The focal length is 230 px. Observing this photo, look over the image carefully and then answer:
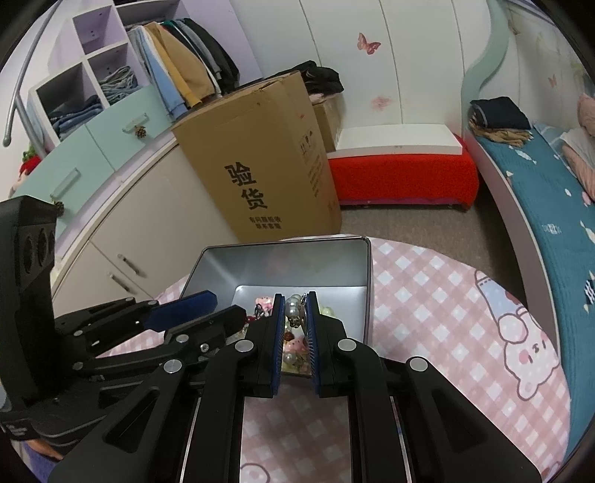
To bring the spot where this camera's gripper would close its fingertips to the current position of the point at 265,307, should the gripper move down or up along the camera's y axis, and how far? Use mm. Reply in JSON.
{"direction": "down", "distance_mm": 20}

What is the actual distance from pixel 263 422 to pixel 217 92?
124.1 centimetres

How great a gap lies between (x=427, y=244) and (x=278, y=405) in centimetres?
109.6

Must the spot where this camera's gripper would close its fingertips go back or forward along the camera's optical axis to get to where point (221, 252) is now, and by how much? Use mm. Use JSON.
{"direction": "forward", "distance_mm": 69}

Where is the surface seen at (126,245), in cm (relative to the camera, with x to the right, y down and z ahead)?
(-55.6, -0.7, 61.9)

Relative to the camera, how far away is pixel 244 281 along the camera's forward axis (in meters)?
0.236

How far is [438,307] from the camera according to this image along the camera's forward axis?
0.162 metres

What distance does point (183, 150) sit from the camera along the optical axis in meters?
0.782

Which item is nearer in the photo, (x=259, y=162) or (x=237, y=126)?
(x=237, y=126)

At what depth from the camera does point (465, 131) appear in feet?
3.006

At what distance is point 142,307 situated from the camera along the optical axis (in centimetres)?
12.9

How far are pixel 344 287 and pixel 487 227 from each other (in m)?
1.240

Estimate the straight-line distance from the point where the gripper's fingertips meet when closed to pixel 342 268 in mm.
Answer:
69

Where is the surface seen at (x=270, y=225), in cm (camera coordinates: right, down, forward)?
(-10.1, -9.6, 99.1)

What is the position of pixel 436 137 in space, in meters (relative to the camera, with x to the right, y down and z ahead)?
(0.720, -0.554, 0.900)

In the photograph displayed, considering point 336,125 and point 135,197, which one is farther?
point 336,125

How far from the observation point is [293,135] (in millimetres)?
675

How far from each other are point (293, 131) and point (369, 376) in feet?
2.441

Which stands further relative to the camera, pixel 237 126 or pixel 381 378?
pixel 237 126

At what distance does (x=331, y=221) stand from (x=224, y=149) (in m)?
0.587

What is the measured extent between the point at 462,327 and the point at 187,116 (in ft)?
3.363

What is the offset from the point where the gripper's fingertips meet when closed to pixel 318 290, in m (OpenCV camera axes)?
(0.022, 0.004, 0.085)

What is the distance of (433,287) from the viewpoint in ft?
0.574

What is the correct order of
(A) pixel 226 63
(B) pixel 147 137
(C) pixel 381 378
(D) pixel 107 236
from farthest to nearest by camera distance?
(A) pixel 226 63 → (B) pixel 147 137 → (D) pixel 107 236 → (C) pixel 381 378

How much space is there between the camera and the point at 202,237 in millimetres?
959

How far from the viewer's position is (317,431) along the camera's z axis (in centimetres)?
13.0

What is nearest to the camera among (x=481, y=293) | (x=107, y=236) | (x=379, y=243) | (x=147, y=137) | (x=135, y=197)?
(x=481, y=293)
